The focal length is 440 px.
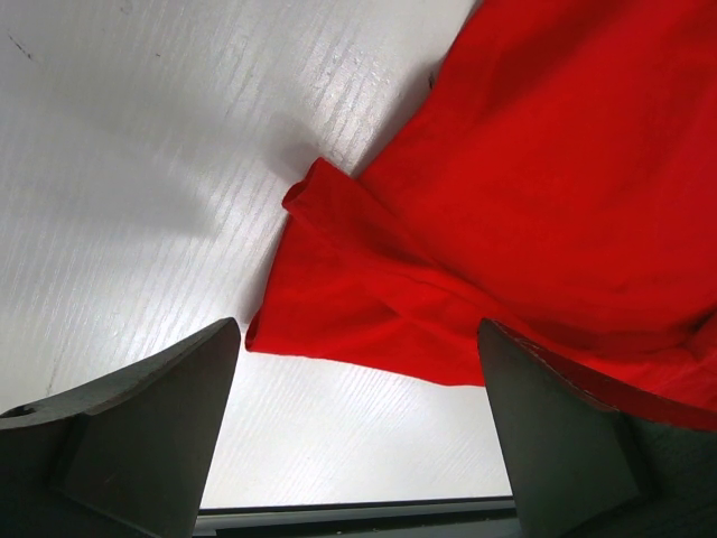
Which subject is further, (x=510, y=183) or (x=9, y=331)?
(x=510, y=183)

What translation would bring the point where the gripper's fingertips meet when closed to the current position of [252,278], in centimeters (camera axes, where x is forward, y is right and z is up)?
(3.8, -4.5, 1.6)

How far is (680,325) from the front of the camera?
0.350 m

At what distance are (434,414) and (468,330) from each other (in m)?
0.095

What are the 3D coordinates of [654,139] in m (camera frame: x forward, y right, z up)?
(0.220, 0.148, 0.069)

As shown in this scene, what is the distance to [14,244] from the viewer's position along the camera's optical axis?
147 mm

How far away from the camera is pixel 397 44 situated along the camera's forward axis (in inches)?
6.06

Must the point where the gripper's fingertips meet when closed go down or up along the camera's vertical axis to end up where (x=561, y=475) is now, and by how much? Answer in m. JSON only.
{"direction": "down", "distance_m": 0.023}

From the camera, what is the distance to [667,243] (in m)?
0.280

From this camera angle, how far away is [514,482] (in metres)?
0.115

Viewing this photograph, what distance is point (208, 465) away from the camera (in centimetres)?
12.2

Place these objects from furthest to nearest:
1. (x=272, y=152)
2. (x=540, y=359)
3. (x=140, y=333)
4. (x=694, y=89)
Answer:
(x=694, y=89) → (x=140, y=333) → (x=272, y=152) → (x=540, y=359)

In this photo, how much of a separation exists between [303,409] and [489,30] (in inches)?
8.04

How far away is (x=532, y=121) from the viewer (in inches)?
7.42

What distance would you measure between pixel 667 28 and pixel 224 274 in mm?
214

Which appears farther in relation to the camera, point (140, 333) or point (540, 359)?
point (140, 333)

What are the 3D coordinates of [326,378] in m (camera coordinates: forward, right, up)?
(0.241, -0.019, -0.056)

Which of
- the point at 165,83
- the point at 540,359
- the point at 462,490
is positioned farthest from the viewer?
the point at 462,490

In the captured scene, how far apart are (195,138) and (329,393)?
0.514 feet

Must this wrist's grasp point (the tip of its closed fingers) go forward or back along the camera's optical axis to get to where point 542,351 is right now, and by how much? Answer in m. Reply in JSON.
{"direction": "back", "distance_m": 0.039}

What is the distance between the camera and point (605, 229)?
24.8cm

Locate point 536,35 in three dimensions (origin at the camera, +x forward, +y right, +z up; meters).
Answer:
(0.166, 0.067, 0.092)

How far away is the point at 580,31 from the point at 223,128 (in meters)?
0.142

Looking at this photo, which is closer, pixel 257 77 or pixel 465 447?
pixel 257 77

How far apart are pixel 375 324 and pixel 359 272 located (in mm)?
40

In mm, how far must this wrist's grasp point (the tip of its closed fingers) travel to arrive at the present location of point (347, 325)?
61

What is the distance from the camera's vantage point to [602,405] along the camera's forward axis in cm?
7.6
